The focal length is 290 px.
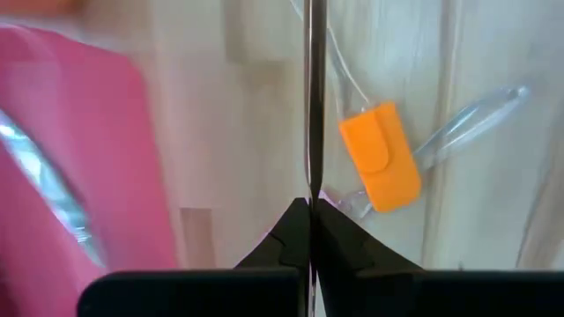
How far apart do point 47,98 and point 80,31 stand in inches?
2.18

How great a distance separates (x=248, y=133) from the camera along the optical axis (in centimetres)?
17.8

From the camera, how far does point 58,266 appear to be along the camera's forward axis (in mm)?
240

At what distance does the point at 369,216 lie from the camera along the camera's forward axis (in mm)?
180

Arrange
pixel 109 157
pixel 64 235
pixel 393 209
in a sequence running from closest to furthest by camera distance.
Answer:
1. pixel 393 209
2. pixel 109 157
3. pixel 64 235

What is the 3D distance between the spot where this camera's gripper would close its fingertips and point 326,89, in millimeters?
81

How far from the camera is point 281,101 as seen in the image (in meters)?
0.169

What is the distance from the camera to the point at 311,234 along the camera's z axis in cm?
8.2

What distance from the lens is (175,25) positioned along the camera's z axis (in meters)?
0.166

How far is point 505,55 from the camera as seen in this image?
0.469 ft

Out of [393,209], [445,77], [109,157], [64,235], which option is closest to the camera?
[445,77]

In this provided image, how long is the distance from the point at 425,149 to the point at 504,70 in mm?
54

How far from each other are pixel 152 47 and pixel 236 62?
54 millimetres

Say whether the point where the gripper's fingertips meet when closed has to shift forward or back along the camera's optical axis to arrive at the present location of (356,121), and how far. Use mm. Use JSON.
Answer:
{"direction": "forward", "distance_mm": 48}

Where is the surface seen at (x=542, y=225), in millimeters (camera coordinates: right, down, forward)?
(150, 38, 165)

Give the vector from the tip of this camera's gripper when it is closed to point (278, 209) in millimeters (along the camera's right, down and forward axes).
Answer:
(-14, 13, 80)

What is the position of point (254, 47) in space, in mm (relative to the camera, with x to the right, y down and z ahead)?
(-17, -65, 163)

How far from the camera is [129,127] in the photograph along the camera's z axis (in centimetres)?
19.0

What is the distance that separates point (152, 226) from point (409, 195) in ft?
0.587

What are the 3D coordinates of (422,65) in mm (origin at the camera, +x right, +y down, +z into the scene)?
(73, -51, 151)

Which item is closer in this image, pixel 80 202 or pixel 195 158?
pixel 195 158

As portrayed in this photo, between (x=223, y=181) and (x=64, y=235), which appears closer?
(x=223, y=181)

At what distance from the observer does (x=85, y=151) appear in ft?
0.663

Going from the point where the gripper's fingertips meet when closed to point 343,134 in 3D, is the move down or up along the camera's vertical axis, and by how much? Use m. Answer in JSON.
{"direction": "up", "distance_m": 0.034}

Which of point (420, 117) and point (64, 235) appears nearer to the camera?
point (420, 117)

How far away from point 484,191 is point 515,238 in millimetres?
37

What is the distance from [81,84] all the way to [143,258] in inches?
5.24
